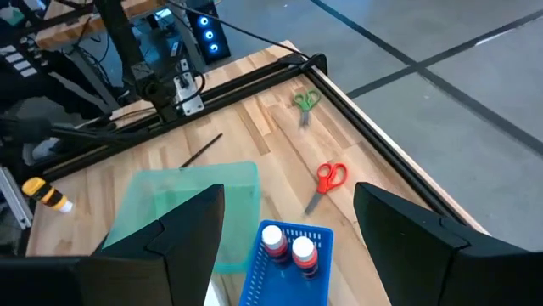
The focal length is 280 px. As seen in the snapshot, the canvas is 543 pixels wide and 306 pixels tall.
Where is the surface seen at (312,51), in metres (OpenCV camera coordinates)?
(0.364, -0.849, 2.352)

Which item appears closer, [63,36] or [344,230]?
[344,230]

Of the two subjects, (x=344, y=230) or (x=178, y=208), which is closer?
(x=178, y=208)

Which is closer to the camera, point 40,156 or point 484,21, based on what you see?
point 40,156

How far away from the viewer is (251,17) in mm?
2981

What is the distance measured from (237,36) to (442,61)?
1798 millimetres

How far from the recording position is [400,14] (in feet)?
8.032

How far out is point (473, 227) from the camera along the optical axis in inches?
16.12

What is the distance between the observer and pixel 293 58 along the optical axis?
2.500 feet

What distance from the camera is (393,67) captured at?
201.9cm

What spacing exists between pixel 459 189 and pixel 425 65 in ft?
3.410

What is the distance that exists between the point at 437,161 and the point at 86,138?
156.2cm

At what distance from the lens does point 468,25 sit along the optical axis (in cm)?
216.3

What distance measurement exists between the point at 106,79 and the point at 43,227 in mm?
1280

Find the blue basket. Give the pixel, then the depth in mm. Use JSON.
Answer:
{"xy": [284, 271], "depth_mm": 436}

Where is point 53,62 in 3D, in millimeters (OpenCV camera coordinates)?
(-1178, -483, 1491)

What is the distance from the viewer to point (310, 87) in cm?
70.7

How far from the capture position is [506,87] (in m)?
1.698
